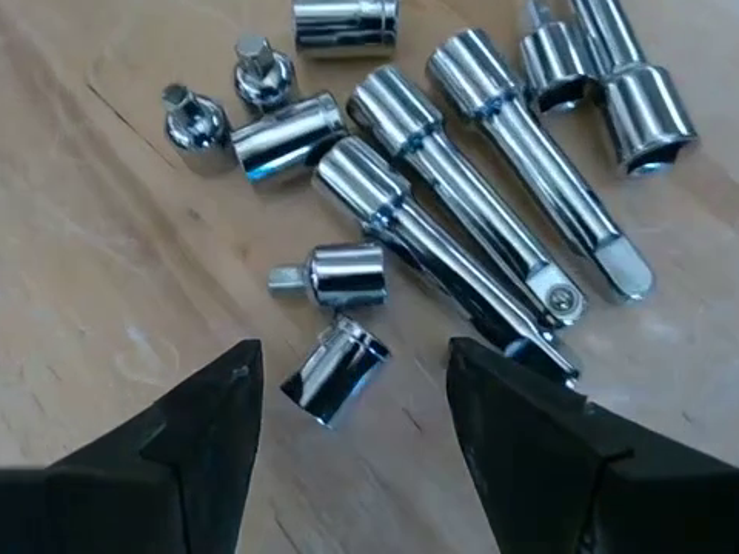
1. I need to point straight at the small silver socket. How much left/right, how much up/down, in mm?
6 millimetres to the left; 1 millimetre down
